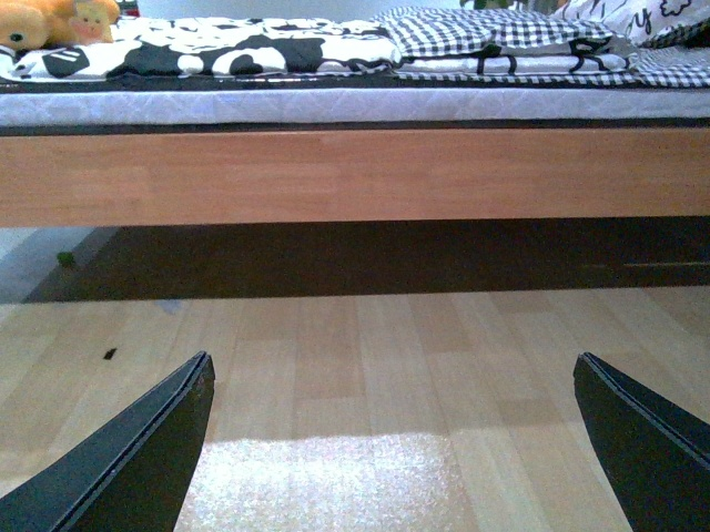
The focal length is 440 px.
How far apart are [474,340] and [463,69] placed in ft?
1.816

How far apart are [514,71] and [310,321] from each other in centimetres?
66.4

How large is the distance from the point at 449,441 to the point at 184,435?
0.730 meters

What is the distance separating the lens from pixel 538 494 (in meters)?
0.647

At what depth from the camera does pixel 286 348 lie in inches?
37.20

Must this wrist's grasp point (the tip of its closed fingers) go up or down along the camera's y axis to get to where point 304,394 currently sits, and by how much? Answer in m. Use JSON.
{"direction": "down", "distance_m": 0.214}

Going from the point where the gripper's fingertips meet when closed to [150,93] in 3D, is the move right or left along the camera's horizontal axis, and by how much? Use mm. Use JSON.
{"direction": "left", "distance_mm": 362}

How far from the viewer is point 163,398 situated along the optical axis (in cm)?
8.3

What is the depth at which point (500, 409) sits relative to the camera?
800mm

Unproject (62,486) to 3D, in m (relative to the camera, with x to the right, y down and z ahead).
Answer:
(-0.042, 0.031, 0.063)

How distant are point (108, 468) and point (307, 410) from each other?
780mm

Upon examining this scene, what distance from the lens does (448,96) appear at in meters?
0.780

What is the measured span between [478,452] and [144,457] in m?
0.737

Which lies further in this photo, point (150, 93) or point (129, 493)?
point (150, 93)

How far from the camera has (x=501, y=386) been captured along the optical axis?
853mm

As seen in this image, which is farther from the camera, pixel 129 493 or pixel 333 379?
pixel 333 379

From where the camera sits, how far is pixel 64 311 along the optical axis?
3.399 feet

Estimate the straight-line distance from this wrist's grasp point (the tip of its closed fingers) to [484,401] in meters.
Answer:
0.786

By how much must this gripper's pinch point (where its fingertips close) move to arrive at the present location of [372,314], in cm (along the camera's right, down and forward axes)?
(3.3, 8.0, 93.9)

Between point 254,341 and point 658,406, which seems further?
point 254,341

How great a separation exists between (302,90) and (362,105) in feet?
0.354

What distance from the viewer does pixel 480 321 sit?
101.7cm

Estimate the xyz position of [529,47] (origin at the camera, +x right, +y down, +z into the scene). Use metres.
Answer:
(0.336, -0.430, 0.841)

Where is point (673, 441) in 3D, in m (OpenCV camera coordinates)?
(0.054, 0.029, 0.073)

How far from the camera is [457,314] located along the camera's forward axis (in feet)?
3.412
